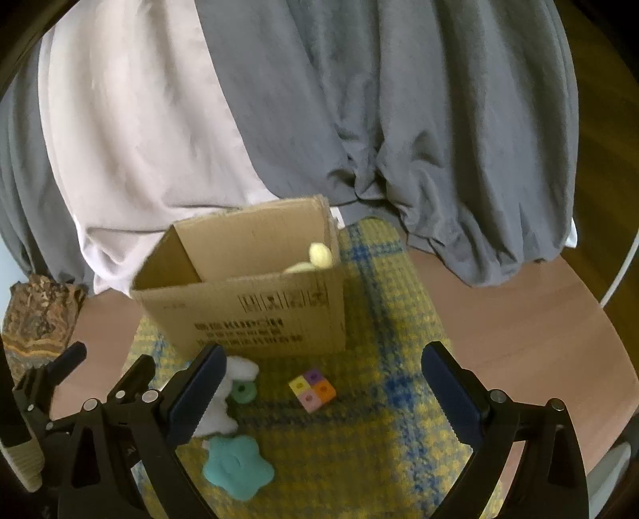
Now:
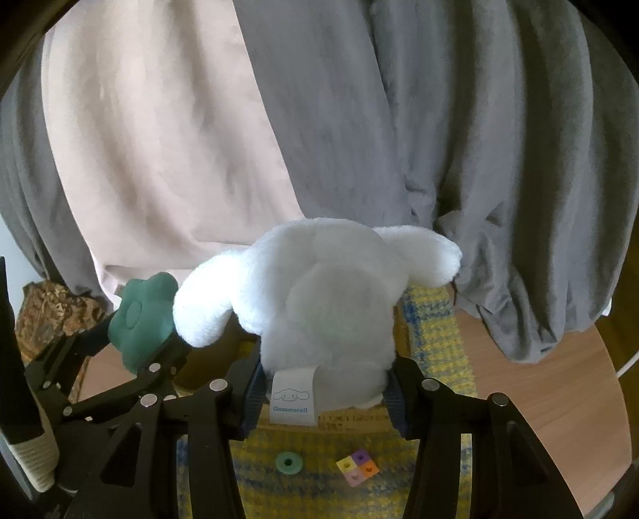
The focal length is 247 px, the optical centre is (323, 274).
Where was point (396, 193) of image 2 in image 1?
[329, 137]
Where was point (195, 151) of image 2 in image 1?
[166, 123]
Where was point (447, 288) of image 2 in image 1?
[397, 229]
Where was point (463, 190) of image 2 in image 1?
[384, 123]
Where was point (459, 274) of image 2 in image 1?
[407, 215]
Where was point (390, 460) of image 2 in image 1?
[349, 383]
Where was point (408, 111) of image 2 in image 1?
[333, 73]
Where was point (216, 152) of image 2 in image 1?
[182, 123]
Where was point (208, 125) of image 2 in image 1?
[176, 102]
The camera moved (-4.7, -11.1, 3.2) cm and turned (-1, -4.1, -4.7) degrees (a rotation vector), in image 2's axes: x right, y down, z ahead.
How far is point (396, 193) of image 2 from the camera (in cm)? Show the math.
In image 1: (329, 137)
Lens distortion: too large to triangulate
Depth ≈ 31.4 cm
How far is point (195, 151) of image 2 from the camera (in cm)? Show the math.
In image 1: (166, 123)
Lens distortion: too large to triangulate
Depth ≈ 26.7 cm
